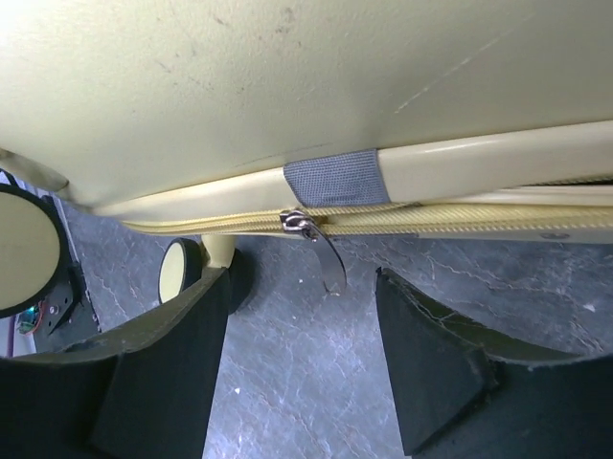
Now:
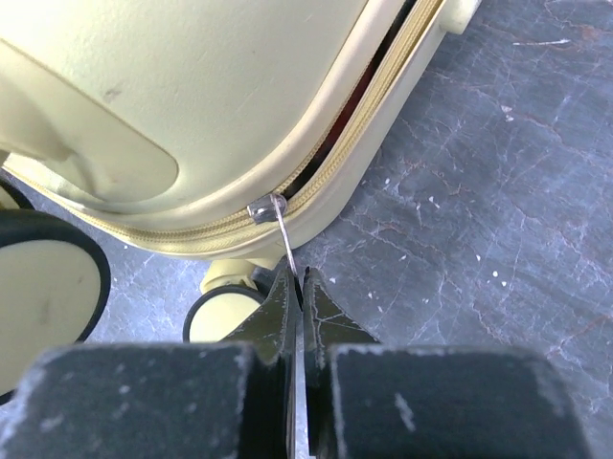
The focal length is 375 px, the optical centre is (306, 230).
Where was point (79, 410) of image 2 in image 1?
on the gripper
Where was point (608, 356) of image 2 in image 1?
out of view
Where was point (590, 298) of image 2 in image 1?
out of view
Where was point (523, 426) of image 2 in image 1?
on the gripper
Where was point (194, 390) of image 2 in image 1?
on the gripper
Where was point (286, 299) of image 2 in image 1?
on the gripper
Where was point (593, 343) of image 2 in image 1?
out of view
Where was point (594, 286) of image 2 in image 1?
out of view
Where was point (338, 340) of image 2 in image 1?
on the gripper
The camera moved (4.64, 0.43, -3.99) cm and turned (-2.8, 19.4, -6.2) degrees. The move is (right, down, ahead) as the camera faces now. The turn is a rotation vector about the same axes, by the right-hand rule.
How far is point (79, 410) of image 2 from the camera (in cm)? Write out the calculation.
Same point in image 1: it moves with the camera, so can't triangulate
Depth ~ 3.0 cm
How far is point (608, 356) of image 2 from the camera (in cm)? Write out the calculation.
Same point in image 1: out of view, so can't triangulate
Depth ~ 20.8 cm
